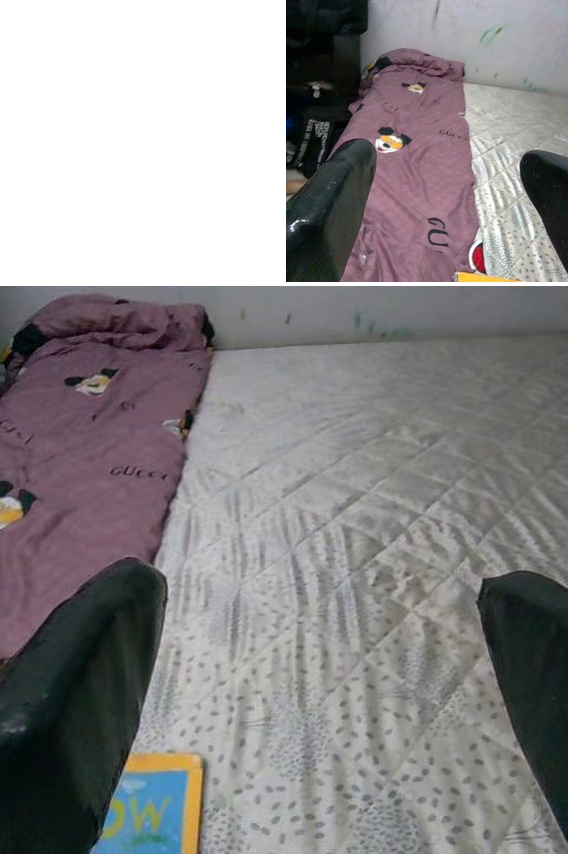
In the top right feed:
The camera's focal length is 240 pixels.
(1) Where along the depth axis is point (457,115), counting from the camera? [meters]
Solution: roughly 0.933 meters
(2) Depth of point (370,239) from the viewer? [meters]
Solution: roughly 0.416 meters
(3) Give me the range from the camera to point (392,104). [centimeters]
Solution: roughly 95.5 centimeters
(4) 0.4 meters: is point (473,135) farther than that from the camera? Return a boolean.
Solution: true
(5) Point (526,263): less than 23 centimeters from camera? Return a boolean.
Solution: false
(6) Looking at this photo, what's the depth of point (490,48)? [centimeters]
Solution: roughly 129.3 centimeters
